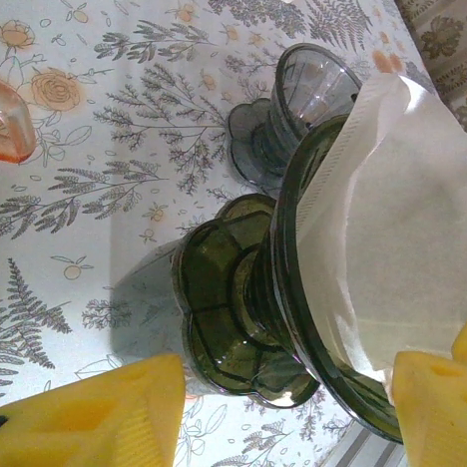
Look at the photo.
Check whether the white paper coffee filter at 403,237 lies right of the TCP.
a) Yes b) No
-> a) Yes
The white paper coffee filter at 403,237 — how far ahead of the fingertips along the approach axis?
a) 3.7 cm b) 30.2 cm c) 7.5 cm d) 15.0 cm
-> c) 7.5 cm
